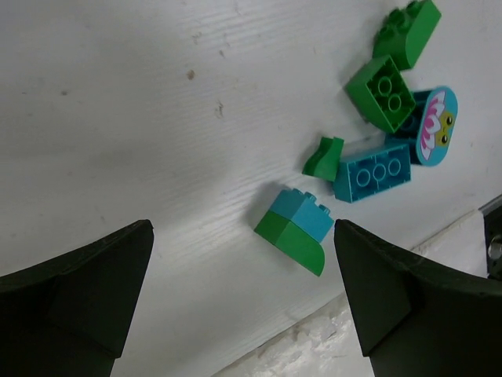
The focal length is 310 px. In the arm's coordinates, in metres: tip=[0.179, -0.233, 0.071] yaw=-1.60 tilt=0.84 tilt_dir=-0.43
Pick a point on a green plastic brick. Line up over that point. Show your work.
Green plastic brick: at (405, 33)
Where the gripper would land: (207, 205)
Gap right in the image ≈ 0.138 m
Gap up in the image ≈ 0.118 m
Image right, in the arm's axes = (cos(yaw), sin(yaw)) = (cos(-1.60), sin(-1.60)) = (-0.029, -1.000)
Image up, in the arm's axes = (-sin(yaw), cos(yaw)) = (1.000, -0.029)
Move = gap right · image right + gap up · image up = 0.138 · (-0.029, -1.000) + 0.118 · (1.000, -0.029) = (0.114, -0.141) m
Target = tip + move = (0.179, -0.233) + (0.114, -0.141) = (0.293, -0.374) m
Distance to move = √(0.114² + (-0.141)²) = 0.181 m
Already lined up (within 0.02 m)? 0.181 ≥ 0.02, so no
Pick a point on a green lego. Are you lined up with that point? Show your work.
Green lego: at (285, 235)
Where the gripper would land: (207, 205)
Gap right in the image ≈ 0.044 m
Gap up in the image ≈ -0.018 m
Image right, in the arm's axes = (cos(yaw), sin(yaw)) = (cos(-1.60), sin(-1.60)) = (-0.029, -1.000)
Image up, in the arm's axes = (-sin(yaw), cos(yaw)) = (1.000, -0.029)
Move = gap right · image right + gap up · image up = 0.044 · (-0.029, -1.000) + (-0.018) · (1.000, -0.029) = (-0.019, -0.043) m
Target = tip + move = (0.179, -0.233) + (-0.019, -0.043) = (0.160, -0.276) m
Distance to move = √((-0.019)² + (-0.043)²) = 0.047 m
Lined up (within 0.02 m)? 0.047 ≥ 0.02, so no
